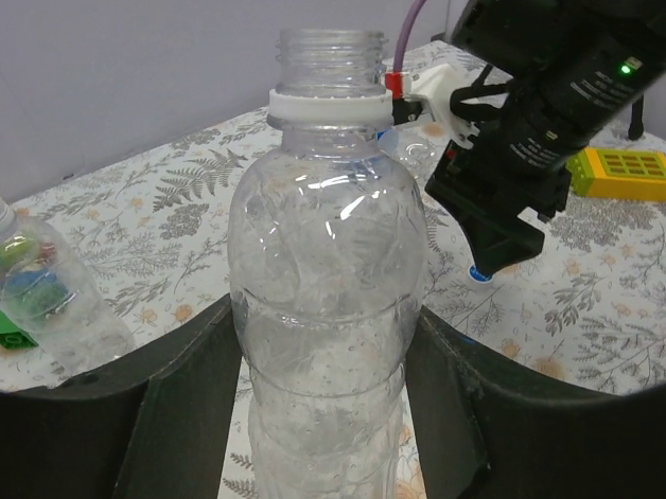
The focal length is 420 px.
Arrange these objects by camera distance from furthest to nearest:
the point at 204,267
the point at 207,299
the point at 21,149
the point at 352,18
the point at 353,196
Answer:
1. the point at 352,18
2. the point at 21,149
3. the point at 204,267
4. the point at 207,299
5. the point at 353,196

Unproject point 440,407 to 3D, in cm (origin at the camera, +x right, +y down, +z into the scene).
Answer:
(2.2, 3.3, 8.6)

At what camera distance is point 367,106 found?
0.350ft

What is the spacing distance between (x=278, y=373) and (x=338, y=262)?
0.042 meters

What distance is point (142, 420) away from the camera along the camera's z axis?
0.063m

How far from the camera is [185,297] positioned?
0.455 meters

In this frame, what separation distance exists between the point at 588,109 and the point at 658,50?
0.040m

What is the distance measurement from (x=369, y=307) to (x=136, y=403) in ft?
0.225

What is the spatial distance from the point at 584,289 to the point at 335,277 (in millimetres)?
433

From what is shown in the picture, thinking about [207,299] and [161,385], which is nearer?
[161,385]

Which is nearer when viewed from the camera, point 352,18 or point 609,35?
point 609,35

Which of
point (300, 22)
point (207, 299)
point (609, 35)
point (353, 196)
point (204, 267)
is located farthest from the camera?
point (300, 22)

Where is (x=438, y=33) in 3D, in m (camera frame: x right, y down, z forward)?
(0.226, -0.463, 0.892)

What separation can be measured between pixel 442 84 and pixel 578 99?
0.099 meters

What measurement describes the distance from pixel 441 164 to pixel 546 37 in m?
0.111

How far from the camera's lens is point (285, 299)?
0.378ft

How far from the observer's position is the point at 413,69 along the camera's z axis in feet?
2.581

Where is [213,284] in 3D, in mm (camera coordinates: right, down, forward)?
(-134, 39, 465)

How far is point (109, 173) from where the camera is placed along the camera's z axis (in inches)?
23.85

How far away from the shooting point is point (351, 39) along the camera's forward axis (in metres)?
0.102

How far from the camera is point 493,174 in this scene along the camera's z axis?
30.7 cm

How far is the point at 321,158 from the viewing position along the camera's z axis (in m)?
0.113

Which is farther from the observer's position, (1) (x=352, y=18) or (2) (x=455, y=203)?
(1) (x=352, y=18)
